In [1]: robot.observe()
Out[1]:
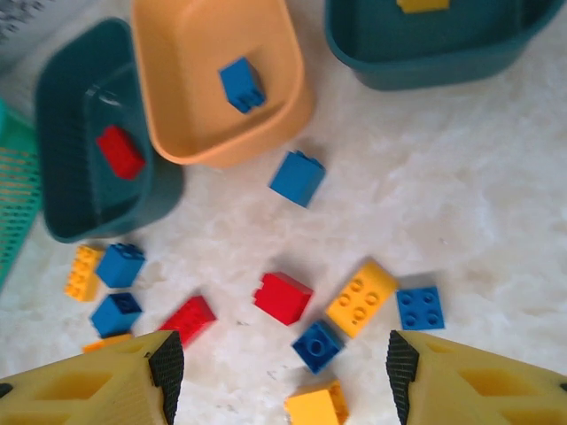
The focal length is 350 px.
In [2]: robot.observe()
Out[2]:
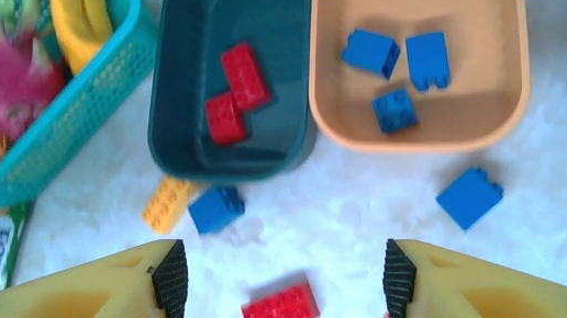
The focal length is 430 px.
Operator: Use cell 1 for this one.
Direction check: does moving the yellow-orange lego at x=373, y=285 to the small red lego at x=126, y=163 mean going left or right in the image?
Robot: left
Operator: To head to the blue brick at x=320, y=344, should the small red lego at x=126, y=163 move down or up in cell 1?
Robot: down
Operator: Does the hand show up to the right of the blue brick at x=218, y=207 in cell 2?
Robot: Yes
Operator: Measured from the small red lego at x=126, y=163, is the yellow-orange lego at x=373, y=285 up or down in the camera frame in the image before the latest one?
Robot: down
